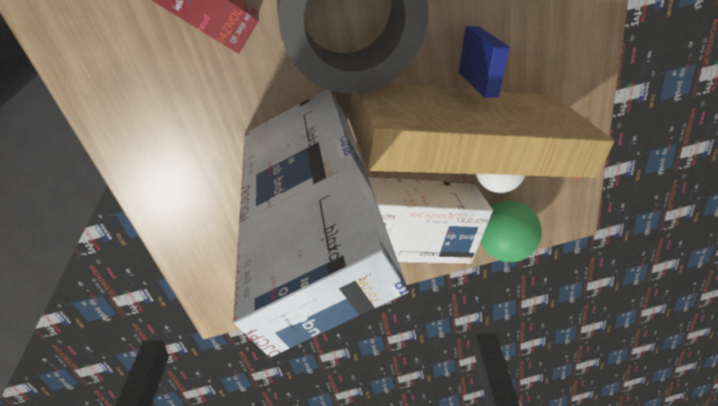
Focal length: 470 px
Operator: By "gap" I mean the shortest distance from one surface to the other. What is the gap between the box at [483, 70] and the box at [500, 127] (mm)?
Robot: about 15 mm
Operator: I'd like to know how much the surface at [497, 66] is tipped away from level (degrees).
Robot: about 0 deg
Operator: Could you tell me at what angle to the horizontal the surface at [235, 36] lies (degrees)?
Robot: about 0 deg
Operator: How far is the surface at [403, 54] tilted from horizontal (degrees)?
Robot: about 0 deg
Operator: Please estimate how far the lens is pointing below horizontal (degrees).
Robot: about 54 deg
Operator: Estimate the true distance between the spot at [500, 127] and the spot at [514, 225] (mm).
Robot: about 142 mm
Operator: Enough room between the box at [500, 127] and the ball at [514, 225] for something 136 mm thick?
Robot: no
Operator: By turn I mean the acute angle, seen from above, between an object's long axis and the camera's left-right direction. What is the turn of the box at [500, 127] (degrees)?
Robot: about 8 deg
